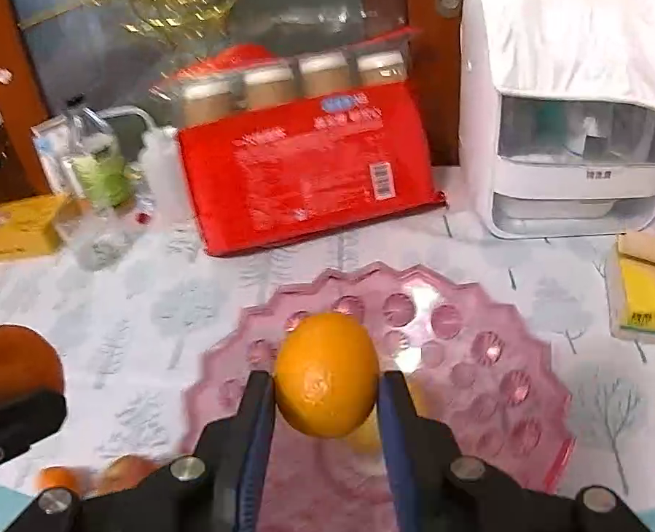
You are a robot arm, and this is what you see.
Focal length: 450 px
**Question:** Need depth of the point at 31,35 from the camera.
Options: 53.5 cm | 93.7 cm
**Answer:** 53.5 cm

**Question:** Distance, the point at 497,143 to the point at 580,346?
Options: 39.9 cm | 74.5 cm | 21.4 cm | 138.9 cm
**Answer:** 21.4 cm

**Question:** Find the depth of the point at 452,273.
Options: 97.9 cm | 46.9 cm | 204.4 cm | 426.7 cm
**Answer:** 46.9 cm

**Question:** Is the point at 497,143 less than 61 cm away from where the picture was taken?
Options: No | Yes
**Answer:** Yes

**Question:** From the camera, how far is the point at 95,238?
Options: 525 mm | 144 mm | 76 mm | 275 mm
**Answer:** 525 mm

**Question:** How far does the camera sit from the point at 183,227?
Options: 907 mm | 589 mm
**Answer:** 589 mm

